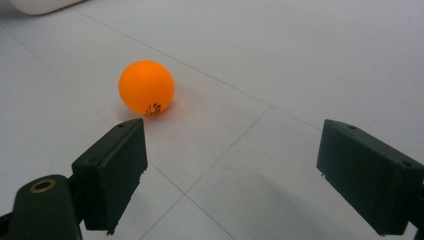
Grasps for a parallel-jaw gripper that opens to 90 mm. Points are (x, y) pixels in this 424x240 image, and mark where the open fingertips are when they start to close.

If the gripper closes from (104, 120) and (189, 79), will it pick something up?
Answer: Yes

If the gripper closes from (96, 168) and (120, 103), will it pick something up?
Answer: No

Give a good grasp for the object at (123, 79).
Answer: [[111, 115], [190, 89]]

